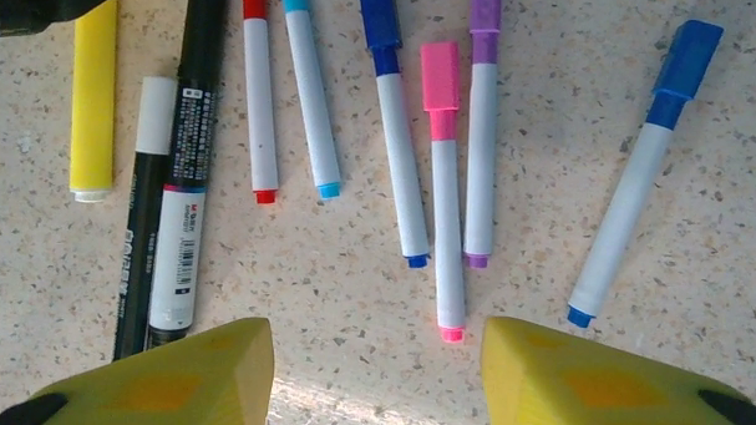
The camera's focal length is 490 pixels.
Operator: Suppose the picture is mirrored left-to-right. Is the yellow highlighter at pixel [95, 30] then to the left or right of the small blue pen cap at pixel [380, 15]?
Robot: right
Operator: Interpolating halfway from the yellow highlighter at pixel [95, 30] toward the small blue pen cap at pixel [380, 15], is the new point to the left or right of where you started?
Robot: right
